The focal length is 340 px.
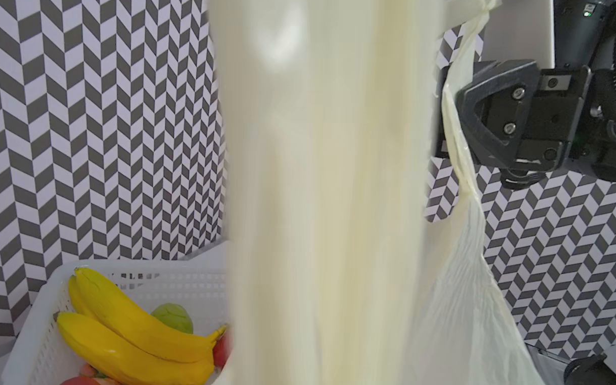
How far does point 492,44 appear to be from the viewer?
11.01 inches

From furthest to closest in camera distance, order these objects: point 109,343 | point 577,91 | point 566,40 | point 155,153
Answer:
point 155,153
point 109,343
point 566,40
point 577,91

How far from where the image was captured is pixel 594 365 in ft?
1.356

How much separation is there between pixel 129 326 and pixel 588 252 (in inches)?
32.14

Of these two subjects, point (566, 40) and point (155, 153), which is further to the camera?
point (155, 153)

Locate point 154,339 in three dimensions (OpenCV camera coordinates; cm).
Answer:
(-17.8, 16.3, 37.2)

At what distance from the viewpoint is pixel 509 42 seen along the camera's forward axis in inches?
10.68

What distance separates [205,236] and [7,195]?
43.2 cm

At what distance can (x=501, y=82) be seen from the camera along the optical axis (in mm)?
232

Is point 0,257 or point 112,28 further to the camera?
point 112,28

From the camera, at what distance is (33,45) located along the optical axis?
42.0cm

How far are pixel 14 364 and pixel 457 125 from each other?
388mm

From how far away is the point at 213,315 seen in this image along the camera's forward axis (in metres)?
0.529

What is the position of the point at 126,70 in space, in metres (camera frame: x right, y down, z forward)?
(-0.265, -0.159, 0.539)

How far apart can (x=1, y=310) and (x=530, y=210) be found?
890mm

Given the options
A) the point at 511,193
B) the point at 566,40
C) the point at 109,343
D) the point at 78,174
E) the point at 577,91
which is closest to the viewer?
the point at 577,91

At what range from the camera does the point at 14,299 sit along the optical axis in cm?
43.3

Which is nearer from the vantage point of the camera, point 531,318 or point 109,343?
point 109,343

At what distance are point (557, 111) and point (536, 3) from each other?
68mm

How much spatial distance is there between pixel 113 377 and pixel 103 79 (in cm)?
37.4

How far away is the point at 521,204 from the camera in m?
0.687

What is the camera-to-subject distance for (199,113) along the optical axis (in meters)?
0.706

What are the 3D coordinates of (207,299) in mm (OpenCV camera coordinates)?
(-159, 163, 523)
